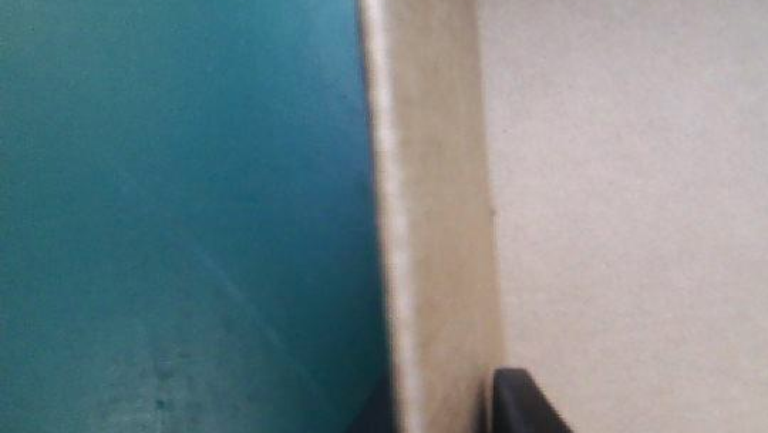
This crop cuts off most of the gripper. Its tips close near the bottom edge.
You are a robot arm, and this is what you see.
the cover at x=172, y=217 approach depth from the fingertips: 0.083 metres
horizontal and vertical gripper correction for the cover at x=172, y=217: Left 0.077 metres, then up 0.009 metres
